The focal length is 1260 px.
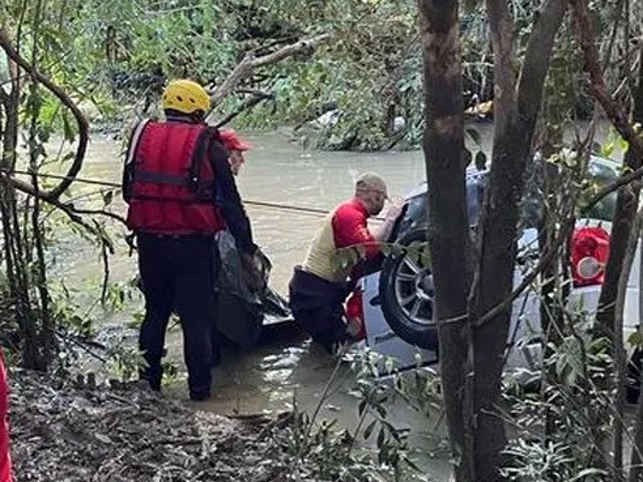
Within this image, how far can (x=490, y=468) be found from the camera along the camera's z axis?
3.92 m

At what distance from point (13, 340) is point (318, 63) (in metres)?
4.03

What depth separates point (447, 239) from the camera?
3.68 meters

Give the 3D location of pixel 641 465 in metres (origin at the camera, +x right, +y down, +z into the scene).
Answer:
(0.99, 0.70, 3.91)

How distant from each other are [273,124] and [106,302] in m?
8.78

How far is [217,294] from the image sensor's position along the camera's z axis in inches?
286

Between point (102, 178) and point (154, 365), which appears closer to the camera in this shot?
point (154, 365)

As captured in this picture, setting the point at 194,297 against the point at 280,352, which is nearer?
the point at 194,297

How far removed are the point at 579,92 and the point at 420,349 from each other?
288 centimetres

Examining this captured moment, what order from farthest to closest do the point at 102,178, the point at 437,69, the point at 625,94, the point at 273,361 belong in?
the point at 102,178, the point at 273,361, the point at 625,94, the point at 437,69

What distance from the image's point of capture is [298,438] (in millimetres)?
4371

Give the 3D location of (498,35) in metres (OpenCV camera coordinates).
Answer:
(0.49, -0.57, 3.48)

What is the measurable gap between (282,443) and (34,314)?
7.26 feet

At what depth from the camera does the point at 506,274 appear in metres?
3.70

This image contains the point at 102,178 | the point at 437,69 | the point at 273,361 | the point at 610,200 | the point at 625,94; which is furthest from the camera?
the point at 102,178

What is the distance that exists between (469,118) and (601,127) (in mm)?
672

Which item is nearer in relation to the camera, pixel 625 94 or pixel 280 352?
pixel 625 94

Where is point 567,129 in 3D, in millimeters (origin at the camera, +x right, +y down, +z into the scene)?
(772, -348, 3940)

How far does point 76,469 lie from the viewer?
4.68 meters

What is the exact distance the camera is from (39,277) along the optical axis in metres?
6.53

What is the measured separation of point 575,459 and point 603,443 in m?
0.12

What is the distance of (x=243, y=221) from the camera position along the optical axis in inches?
267

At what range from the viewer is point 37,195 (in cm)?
632
